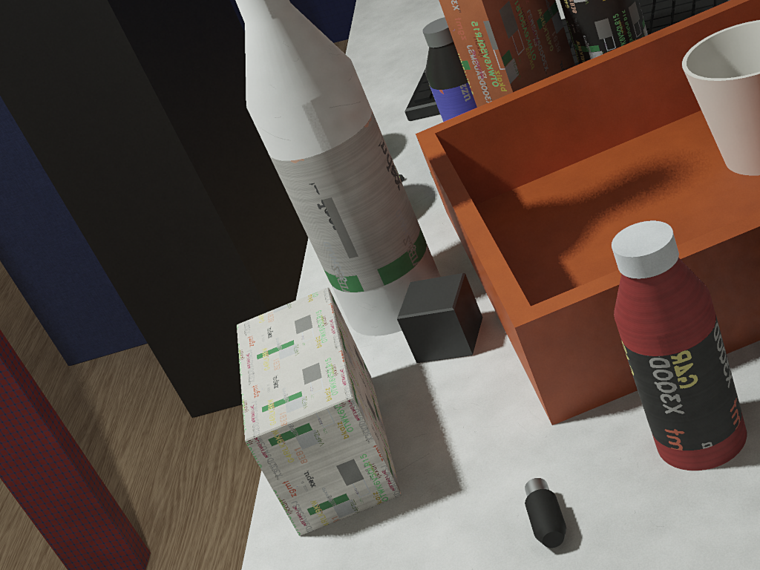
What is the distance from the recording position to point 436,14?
1.333m

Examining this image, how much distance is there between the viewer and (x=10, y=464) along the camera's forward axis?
2.038 m

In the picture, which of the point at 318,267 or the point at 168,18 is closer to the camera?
the point at 318,267

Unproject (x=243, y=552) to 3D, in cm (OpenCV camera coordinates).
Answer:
(-25.2, 49.4, 211.5)

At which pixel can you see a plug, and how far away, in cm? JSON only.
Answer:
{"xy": [544, 513], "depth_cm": 59.7}

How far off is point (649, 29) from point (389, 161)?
390 mm

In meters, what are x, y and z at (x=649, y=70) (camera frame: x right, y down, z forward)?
(0.209, -0.167, 0.891)

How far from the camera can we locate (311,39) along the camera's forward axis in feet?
2.391

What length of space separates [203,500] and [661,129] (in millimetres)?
1590

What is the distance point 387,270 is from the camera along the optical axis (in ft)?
2.603

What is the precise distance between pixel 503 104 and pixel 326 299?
0.818ft

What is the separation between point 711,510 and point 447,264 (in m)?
0.337

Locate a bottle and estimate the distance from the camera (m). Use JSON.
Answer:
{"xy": [675, 351], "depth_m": 0.564}

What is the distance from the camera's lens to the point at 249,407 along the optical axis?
0.664 meters

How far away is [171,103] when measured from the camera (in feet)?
7.138

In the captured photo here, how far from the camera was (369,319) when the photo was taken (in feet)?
2.682

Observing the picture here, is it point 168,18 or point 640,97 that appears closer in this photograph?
point 640,97

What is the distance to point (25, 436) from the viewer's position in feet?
6.560

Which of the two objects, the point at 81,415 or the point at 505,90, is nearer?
the point at 505,90
